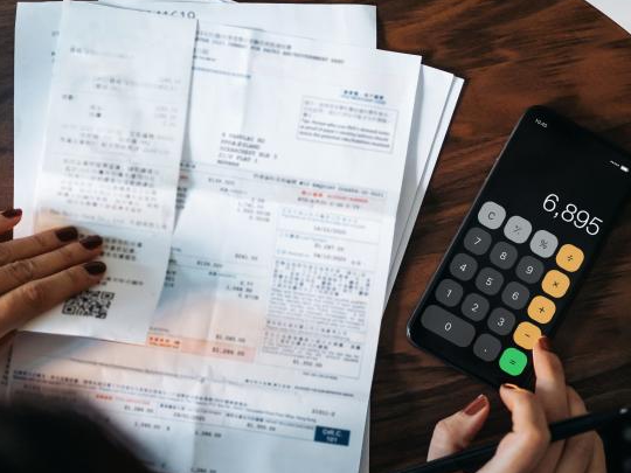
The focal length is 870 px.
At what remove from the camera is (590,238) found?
0.59 metres

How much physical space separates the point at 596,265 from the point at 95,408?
356 millimetres

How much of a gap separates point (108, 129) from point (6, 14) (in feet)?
0.36

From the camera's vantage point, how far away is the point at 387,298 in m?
0.60

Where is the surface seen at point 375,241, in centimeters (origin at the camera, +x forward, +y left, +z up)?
(60, -4, 0)

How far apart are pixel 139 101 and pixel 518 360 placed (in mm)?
320

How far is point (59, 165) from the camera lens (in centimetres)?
63

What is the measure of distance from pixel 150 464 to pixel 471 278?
252 mm

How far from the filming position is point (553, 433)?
555 mm

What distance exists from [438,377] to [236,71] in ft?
0.84

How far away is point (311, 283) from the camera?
0.60 m

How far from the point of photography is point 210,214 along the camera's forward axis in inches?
24.3

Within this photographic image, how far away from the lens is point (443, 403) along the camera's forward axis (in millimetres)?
591

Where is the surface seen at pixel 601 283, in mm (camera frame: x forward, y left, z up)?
(588, -199, -32)

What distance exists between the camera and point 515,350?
1.92ft

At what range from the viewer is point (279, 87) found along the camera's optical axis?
62 cm

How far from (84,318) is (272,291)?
13 cm

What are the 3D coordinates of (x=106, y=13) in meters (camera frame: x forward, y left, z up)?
(0.63, 0.14, 0.16)
